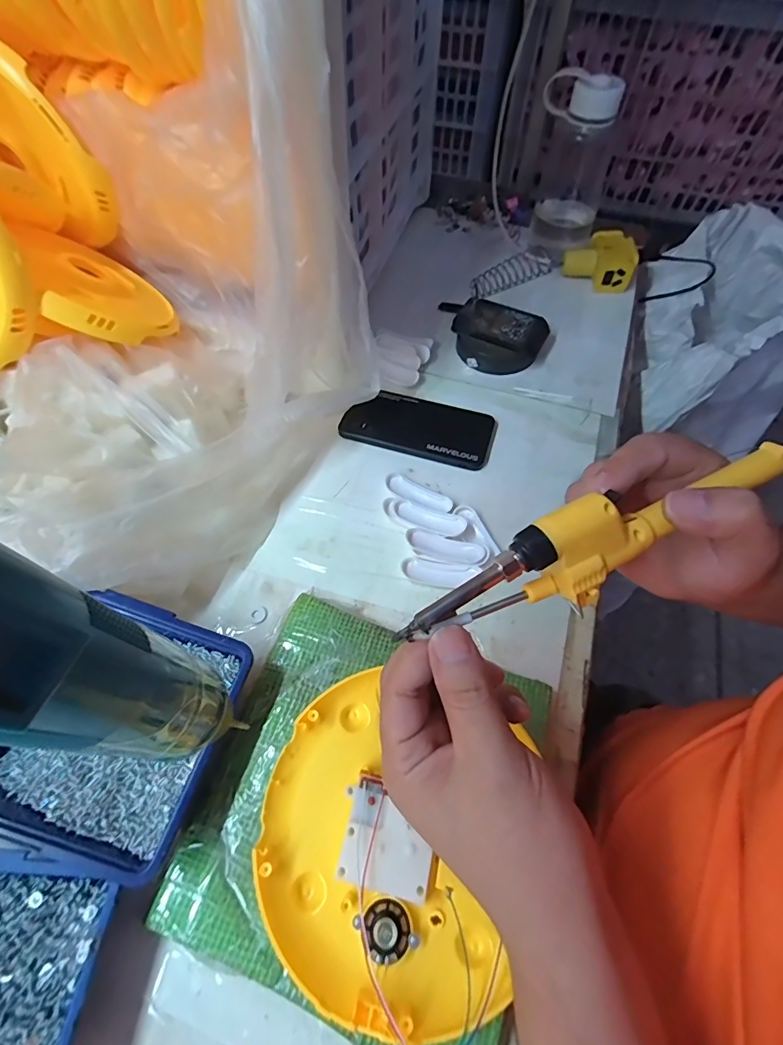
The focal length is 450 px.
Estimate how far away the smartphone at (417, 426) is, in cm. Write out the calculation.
Edges: (346, 412), (491, 448)
Physical span parallel to the image plane ≈ 16.2 cm
Apparent span = √((491 − 346)² + (448 − 412)²) = 149 px
Depth = focal length × physical span / apparent span = 450 × 16.2 / 149 = 48.9 cm
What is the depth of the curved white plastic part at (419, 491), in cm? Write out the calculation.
Edges: (386, 478), (452, 510)
Physical span parallel to the image plane ≈ 7.2 cm
Apparent span = √((452 − 386)² + (510 − 478)²) = 73 px
Depth = focal length × physical span / apparent span = 450 × 7.2 / 73 = 44.4 cm
